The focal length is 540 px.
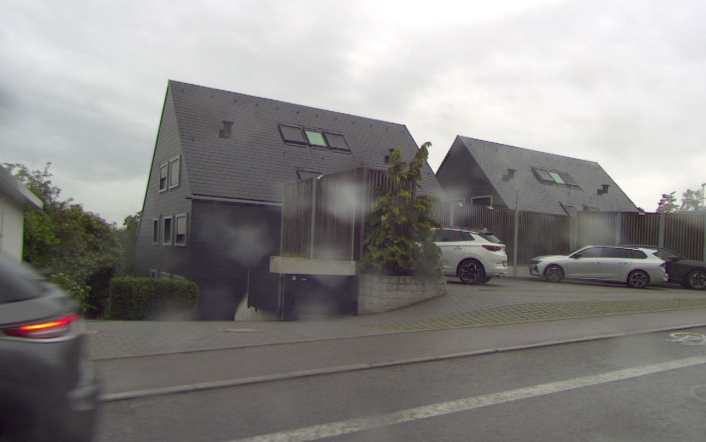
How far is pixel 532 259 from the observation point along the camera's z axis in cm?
2059

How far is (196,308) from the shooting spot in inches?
107

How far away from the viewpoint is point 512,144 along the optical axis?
42438 millimetres

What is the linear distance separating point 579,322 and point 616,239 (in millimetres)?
16595

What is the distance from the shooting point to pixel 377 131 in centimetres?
3457

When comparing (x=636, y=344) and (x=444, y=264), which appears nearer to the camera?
(x=636, y=344)

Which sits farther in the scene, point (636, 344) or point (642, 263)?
point (642, 263)

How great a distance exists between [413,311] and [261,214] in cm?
1524

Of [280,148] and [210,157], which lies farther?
[280,148]

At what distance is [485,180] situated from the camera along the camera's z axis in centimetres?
3677

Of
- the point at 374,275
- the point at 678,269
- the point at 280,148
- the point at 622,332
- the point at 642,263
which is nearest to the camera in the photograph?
the point at 622,332

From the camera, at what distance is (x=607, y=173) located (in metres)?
47.0

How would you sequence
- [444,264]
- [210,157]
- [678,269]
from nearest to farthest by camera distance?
[444,264] → [678,269] → [210,157]

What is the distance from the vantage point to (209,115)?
2784 centimetres

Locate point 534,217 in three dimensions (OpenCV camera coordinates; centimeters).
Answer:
(778, -13, 2363)

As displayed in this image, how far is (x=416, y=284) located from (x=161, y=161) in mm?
20020

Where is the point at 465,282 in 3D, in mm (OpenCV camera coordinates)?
(2947, 1567, 14307)

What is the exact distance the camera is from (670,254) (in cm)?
2167

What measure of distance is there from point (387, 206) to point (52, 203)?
1278cm

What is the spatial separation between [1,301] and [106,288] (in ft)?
1.45

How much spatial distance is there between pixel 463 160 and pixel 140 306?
122ft

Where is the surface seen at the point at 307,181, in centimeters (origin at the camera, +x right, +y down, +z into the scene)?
(-135, -111, 1573)

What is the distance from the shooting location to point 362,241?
1346 cm
